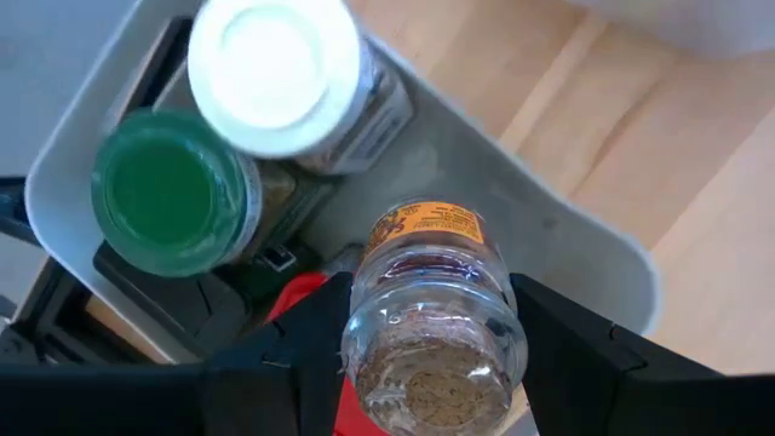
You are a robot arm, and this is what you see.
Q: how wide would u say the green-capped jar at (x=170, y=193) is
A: 4.8 cm
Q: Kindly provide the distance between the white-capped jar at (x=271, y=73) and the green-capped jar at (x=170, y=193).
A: 4.3 cm
